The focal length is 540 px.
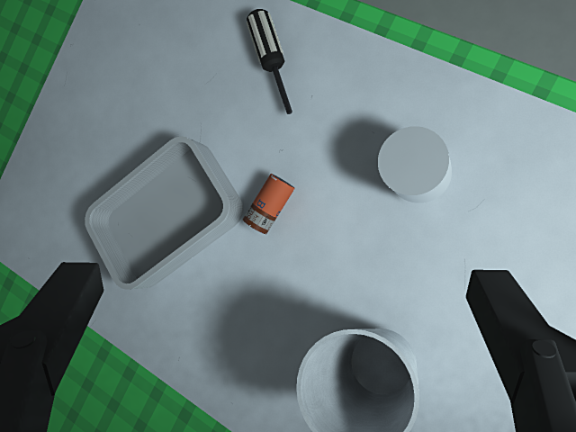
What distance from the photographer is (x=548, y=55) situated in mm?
1021

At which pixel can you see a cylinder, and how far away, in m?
[415,164], 0.411 m

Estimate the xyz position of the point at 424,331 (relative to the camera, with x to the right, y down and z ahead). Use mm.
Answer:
(114, 97, 454)

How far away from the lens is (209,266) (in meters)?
0.523

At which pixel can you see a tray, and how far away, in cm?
[163,214], 54.1 cm

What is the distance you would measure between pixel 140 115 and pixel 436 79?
29.7 cm

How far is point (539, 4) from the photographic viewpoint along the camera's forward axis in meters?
1.034

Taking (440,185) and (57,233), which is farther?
(57,233)

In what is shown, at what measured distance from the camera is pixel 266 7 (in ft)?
1.723

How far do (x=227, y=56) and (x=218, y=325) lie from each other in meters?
0.263

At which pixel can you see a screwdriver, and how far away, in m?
(267, 48), 0.497 m

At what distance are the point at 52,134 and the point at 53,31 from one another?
12.0 cm

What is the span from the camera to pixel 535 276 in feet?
1.410

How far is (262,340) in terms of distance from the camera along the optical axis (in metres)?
0.500

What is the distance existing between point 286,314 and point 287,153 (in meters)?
0.149

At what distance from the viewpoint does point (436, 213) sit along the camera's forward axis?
1.504ft

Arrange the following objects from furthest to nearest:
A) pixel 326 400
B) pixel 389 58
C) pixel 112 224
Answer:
pixel 112 224, pixel 389 58, pixel 326 400

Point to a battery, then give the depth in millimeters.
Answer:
(268, 203), 481 millimeters

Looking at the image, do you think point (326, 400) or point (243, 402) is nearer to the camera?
point (326, 400)

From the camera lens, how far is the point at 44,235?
59.1 centimetres

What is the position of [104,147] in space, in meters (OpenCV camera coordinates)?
(-0.194, -0.073, 0.574)

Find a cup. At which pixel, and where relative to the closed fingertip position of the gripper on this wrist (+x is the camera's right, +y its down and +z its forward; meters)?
(359, 382), offset (0.062, 0.126, 0.324)
